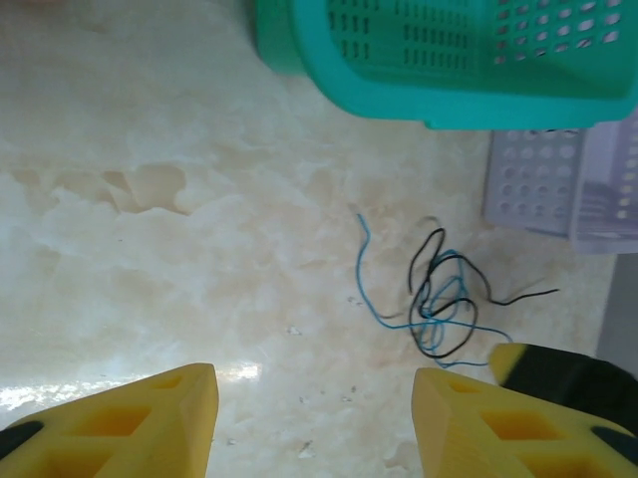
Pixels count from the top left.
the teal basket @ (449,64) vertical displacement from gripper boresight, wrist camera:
up 0.064 m
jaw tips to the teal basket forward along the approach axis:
0.259 m
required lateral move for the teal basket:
right
